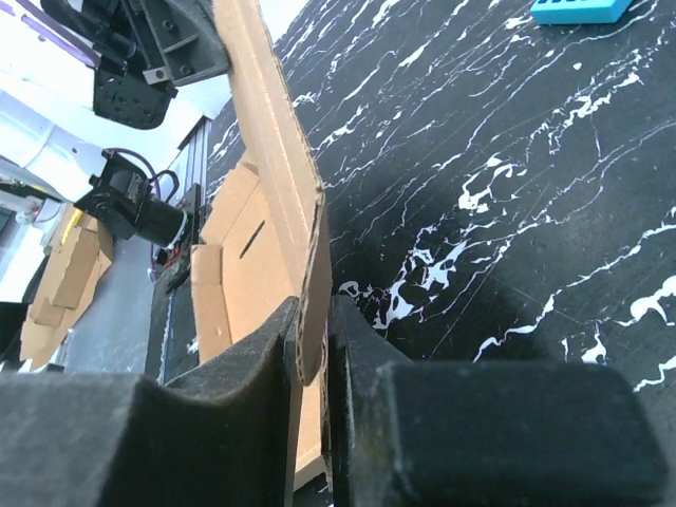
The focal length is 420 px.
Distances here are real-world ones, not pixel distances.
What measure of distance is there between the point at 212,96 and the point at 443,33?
53.6cm

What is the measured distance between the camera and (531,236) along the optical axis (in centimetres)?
22.8

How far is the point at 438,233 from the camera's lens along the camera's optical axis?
0.905 ft

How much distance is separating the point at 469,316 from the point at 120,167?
50.0 cm

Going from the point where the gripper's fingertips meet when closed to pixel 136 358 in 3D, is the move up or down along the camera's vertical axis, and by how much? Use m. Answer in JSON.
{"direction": "down", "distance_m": 0.121}

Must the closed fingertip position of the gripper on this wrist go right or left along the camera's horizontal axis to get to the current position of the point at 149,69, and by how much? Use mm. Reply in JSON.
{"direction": "left", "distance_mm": 132}

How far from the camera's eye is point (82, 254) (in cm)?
92.7

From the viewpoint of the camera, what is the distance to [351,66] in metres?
0.468

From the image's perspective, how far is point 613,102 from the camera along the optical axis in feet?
0.740

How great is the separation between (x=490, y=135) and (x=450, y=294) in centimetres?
11.4

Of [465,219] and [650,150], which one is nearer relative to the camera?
[650,150]

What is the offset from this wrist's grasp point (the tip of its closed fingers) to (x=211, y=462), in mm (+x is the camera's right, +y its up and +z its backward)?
(-8, -9, 98)

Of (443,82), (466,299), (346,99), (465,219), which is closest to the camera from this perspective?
(466,299)

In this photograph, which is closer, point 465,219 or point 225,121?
point 465,219

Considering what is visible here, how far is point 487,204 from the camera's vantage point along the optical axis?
258 millimetres

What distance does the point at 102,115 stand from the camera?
409 millimetres

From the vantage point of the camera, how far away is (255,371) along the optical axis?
0.259 ft

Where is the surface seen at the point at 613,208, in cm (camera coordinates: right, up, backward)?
(13.5, 2.4, -20.3)

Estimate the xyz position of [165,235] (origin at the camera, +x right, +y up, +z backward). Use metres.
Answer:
(-0.247, 0.032, -0.590)

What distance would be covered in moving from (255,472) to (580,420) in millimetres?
52

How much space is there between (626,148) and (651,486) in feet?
0.763

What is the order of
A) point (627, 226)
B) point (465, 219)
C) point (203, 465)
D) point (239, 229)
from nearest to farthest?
point (203, 465) → point (627, 226) → point (465, 219) → point (239, 229)

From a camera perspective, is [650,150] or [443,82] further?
[443,82]

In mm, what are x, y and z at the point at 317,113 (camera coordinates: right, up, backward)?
(-25, 166, -478)

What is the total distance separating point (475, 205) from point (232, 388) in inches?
9.01

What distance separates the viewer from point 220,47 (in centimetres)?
24.0

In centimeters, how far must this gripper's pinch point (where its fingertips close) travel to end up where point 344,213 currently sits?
21.8
